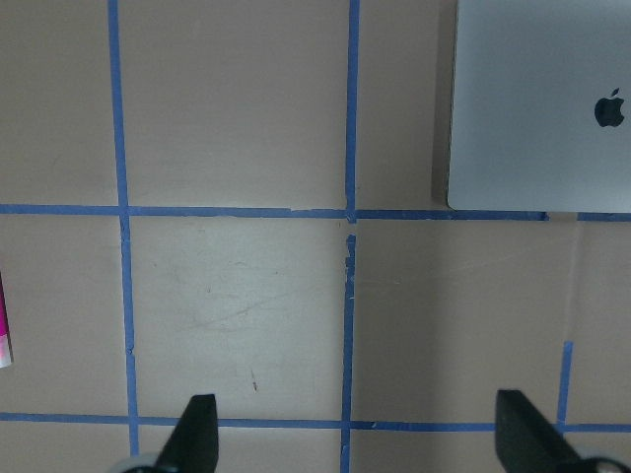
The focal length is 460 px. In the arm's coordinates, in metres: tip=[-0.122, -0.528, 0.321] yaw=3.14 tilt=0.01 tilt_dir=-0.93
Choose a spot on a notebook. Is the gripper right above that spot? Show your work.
Notebook: at (541, 99)
Where the gripper would land: (334, 259)
Offset right in the picture ≈ 0.208 m
Offset up in the picture ≈ 0.158 m
Picture right, in the arm's axes = (cos(yaw), sin(yaw)) = (cos(3.14), sin(3.14)) = (-1.000, 0.002)
Picture up, in the arm's axes = (-sin(yaw), cos(yaw)) = (-0.002, -1.000)
Move = offset right × picture right + offset up × picture up = 0.208 × (-1.000, 0.002) + 0.158 × (-0.002, -1.000) = (-0.208, -0.158) m
New position = tip + move = (-0.122, -0.528) + (-0.208, -0.158) = (-0.330, -0.686) m
Distance to move = √((-0.208)² + (-0.158)²) = 0.261 m
Lined up (within 0.02 m)? 0.261 ≥ 0.02, so no
